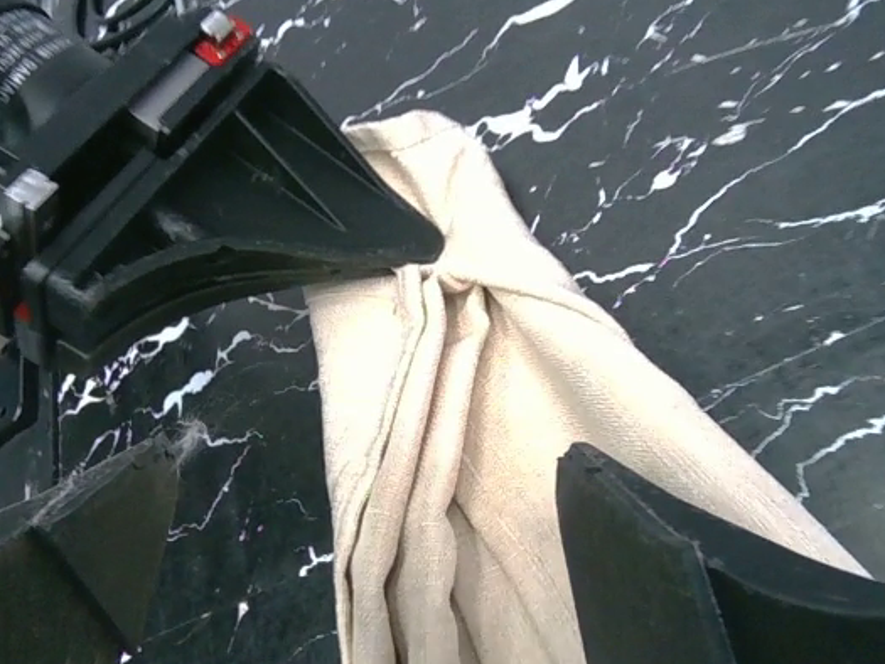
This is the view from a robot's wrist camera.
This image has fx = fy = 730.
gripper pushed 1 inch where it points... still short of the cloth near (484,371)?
yes

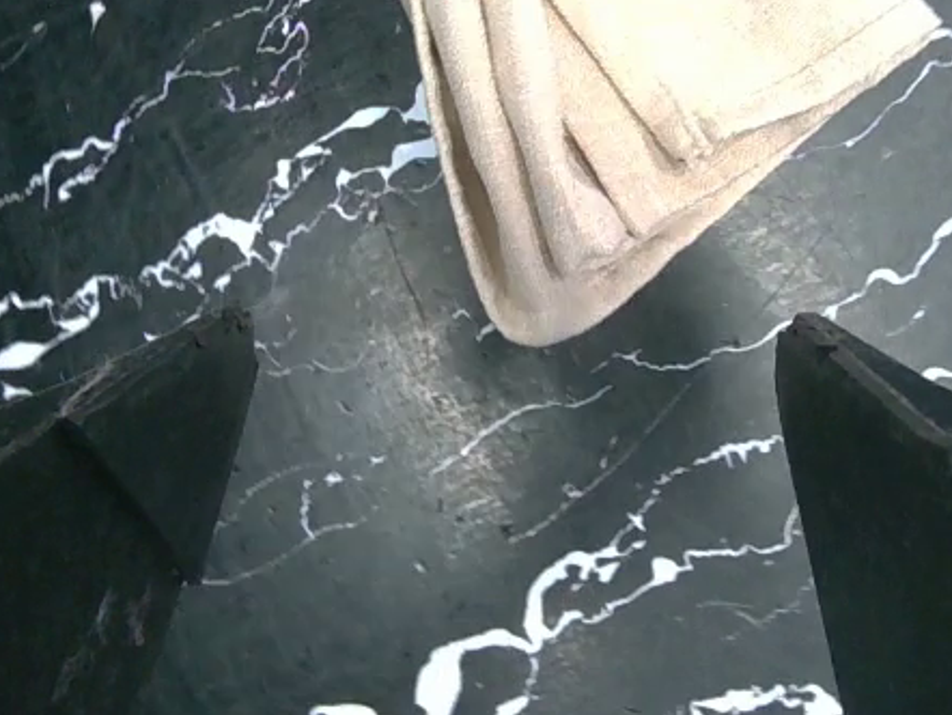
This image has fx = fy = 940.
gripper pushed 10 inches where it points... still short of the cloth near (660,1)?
no

